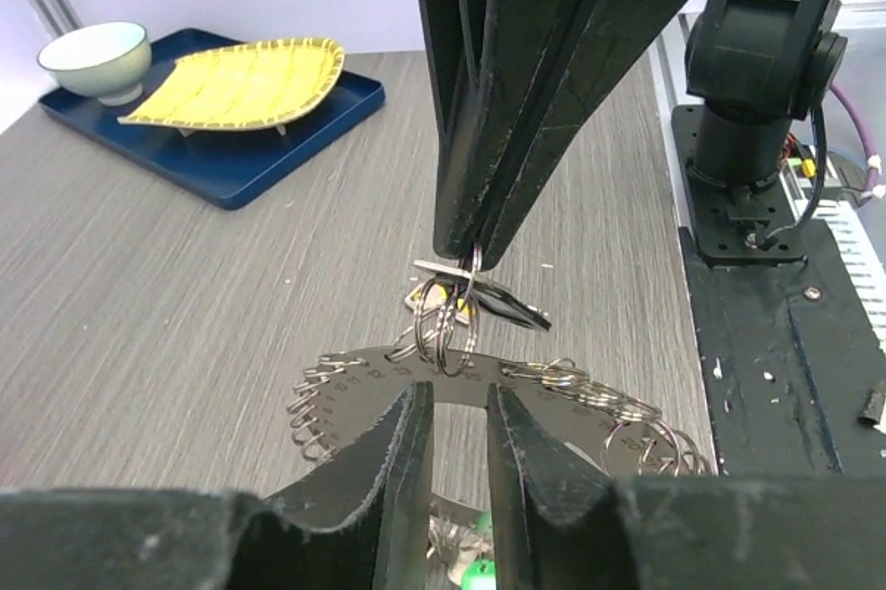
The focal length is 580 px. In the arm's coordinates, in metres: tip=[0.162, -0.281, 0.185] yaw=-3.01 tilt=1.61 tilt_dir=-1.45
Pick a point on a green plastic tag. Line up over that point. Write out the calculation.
Green plastic tag: at (479, 583)
Where the gripper would land: (459, 395)
Gap right in the image ~ -0.012 m (measured parallel to the ground, though from here the point appears right of the landing spot)
Gap up in the image ~ 0.002 m
Image right, in the arm's axes = (cos(yaw), sin(yaw)) = (cos(-3.01), sin(-3.01)) = (-0.991, -0.131)
Image up, in the arm's axes = (-sin(yaw), cos(yaw)) = (0.131, -0.991)
Move = gap right * image right + gap up * image up = -0.012 * (-0.991, -0.131) + 0.002 * (0.131, -0.991) = (0.012, 0.000) m
Target = tip + move = (0.162, -0.281) + (0.012, 0.000) = (0.174, -0.281) m
Distance to move = sqrt(0.012**2 + 0.000**2) = 0.012 m
Lined up before the move (within 0.02 m)? 0.012 < 0.02, so yes
